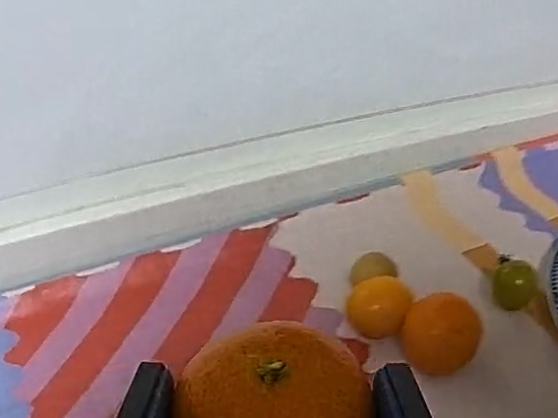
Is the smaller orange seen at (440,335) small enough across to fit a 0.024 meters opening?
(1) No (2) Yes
(1)
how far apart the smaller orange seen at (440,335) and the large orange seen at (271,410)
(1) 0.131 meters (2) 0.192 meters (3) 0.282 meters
(2)
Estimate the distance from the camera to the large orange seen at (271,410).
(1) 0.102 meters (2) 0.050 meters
(1)
